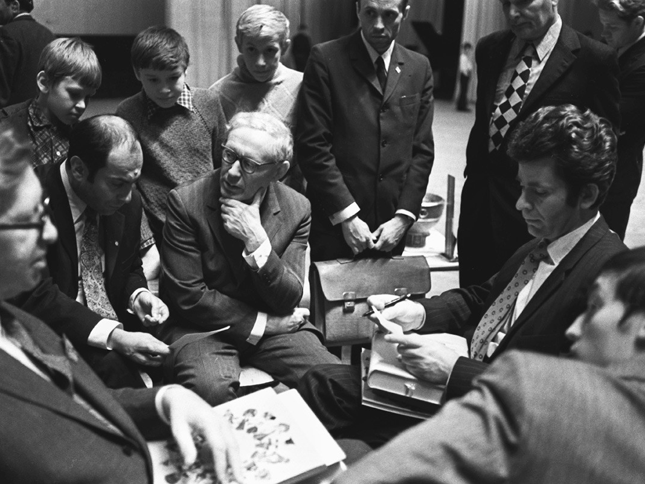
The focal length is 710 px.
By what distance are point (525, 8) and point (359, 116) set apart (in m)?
0.85

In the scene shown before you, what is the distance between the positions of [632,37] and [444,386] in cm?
266

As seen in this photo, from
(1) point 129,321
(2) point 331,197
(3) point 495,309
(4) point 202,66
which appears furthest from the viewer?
(4) point 202,66

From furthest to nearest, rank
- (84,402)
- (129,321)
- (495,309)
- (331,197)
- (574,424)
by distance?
(331,197), (129,321), (495,309), (84,402), (574,424)

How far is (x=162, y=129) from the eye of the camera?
3.07 meters

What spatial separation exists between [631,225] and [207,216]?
13.0 ft

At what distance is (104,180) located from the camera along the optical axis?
7.95 feet

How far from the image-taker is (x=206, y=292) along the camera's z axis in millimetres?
2637

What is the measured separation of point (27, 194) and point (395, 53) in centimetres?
243

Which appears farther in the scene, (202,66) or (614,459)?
(202,66)

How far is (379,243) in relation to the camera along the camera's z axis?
327cm

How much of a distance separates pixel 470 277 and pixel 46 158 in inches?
82.3

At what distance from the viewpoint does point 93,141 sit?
2.42 m

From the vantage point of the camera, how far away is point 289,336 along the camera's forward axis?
273cm

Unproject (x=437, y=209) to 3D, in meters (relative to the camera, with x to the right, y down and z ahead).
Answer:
(0.80, -0.23, 4.95)

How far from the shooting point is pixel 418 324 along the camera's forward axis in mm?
2451

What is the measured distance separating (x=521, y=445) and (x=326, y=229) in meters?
2.42

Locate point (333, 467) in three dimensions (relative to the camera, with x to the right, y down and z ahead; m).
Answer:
(0.02, 0.49, 1.54)

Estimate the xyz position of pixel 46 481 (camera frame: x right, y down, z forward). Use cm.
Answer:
(-45, 39, 117)

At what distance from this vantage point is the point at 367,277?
2.97 m

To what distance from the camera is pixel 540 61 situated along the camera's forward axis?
10.5 feet

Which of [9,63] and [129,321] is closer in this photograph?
[129,321]

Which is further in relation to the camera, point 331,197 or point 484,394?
point 331,197
